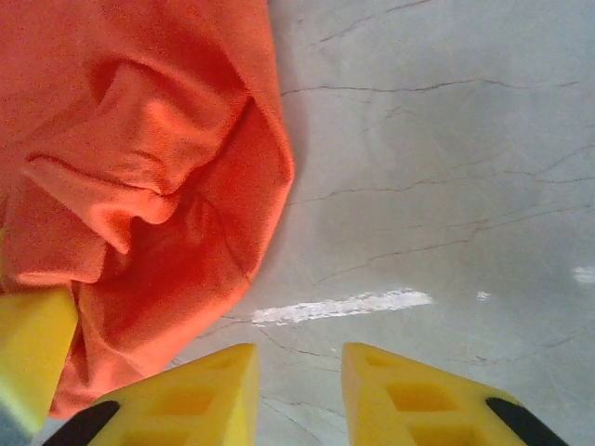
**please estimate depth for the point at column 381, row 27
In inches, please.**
It's about 3.7 inches away.

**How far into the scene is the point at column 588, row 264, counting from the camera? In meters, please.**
Roughly 0.093 meters.

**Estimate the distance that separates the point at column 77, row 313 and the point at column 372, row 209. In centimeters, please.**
It comes to 10.2 centimeters.

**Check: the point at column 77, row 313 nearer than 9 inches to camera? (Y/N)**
Y

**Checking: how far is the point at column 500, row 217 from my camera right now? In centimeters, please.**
Looks like 9.7 centimeters.

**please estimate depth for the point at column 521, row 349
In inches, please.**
It's roughly 4.1 inches from the lens.

